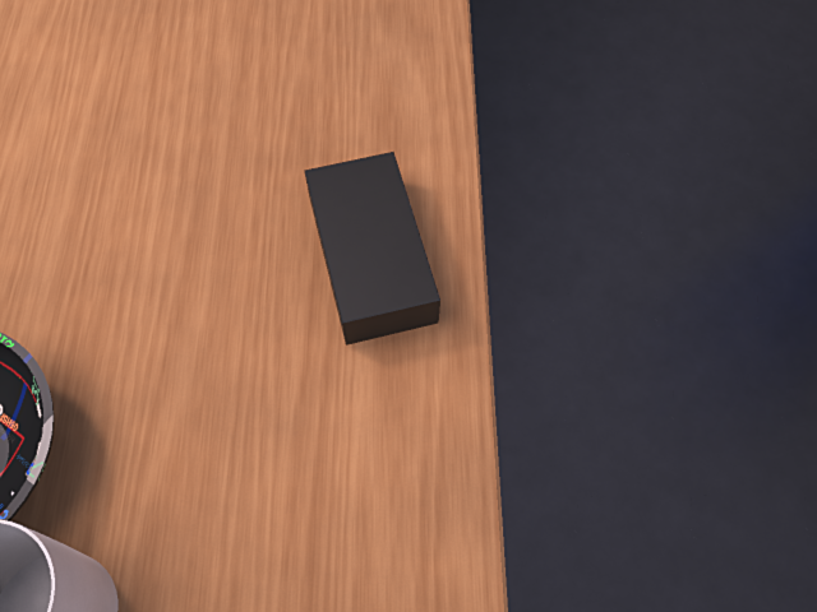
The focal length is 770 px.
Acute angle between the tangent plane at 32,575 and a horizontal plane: 0°
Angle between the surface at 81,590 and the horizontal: 89°
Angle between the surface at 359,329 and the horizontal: 90°
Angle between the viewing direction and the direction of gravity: 26°
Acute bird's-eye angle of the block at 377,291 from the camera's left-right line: 75°
